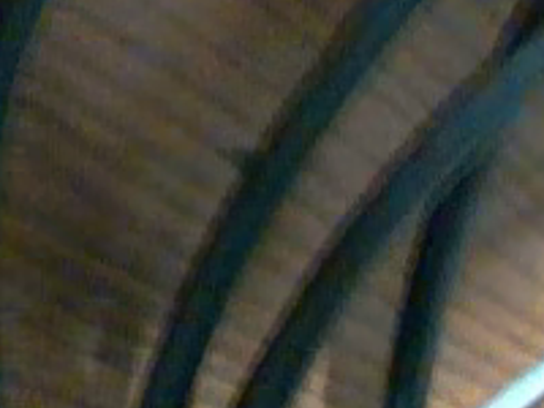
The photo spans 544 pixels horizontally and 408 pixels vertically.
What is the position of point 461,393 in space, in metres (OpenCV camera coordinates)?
(0.024, 0.025, 0.119)

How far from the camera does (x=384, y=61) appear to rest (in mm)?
100

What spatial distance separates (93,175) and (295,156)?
0.068ft

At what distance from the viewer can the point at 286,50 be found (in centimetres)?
9.3

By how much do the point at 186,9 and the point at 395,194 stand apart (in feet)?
0.099

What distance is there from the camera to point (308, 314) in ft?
0.317

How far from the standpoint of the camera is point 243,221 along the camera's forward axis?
9.2cm

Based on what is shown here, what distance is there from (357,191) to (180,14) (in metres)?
0.030

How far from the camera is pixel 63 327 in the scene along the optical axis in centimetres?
9.0

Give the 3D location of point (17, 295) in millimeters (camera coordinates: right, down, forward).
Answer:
(-26, 9, 86)

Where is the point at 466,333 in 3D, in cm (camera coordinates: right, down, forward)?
(2.4, 1.7, 11.7)

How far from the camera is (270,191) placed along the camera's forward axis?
0.302 ft

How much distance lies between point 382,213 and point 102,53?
35 mm

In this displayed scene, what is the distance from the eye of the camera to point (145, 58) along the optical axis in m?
0.085

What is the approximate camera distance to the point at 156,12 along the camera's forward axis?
3.33 inches

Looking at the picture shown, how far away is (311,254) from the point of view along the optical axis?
0.338 feet
